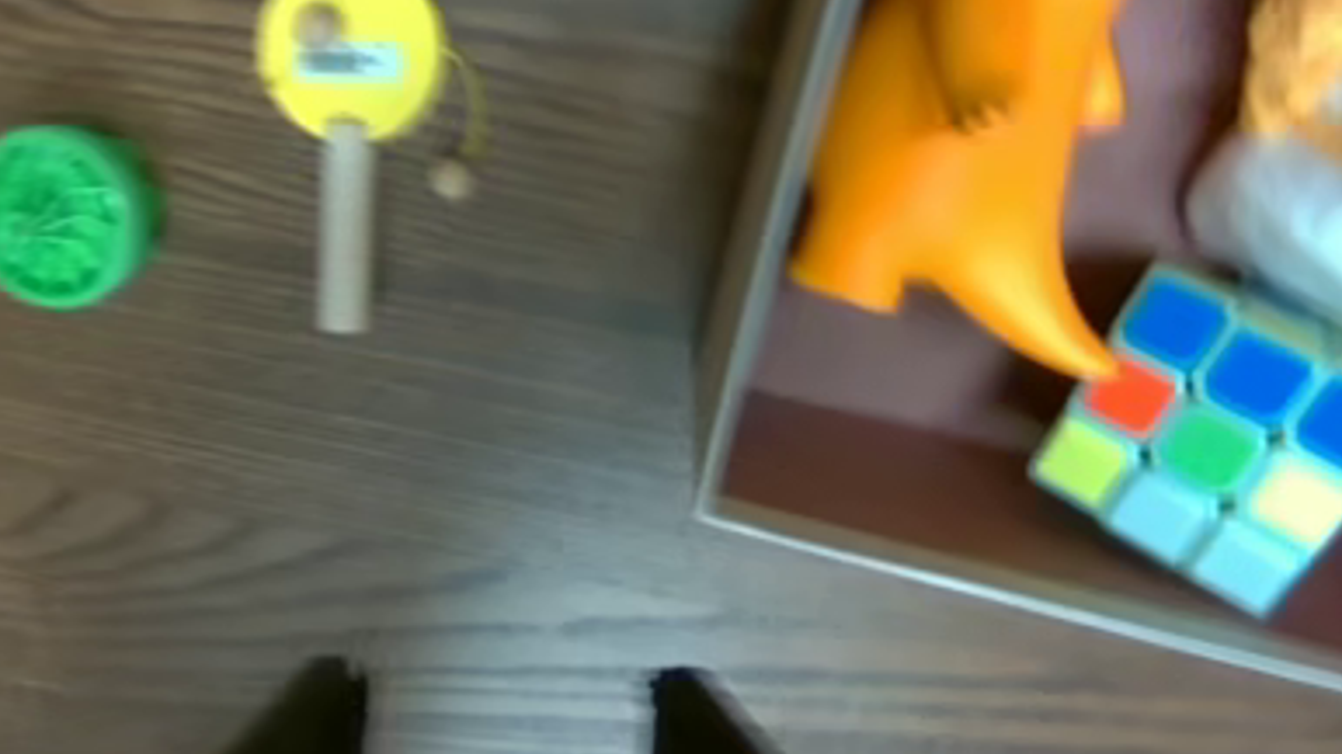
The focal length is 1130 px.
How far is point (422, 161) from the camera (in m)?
0.318
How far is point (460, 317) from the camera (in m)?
0.329
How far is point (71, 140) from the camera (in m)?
0.306
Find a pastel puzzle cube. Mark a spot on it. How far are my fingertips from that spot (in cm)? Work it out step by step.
Where the fingertips would meet: at (501, 708), depth ≈ 9.5 cm
Pastel puzzle cube: at (1222, 449), depth ≈ 24.2 cm
Ahead = object depth − fingertip depth = 24.2 − 9.5 = 14.7 cm
Right of the fingertips ≈ 15.4 cm
Down from the fingertips ≈ -0.3 cm
Distance = √(ahead² + right² + down²) = √(14.7² + 15.4² + (-0.3)²) = 21.3 cm
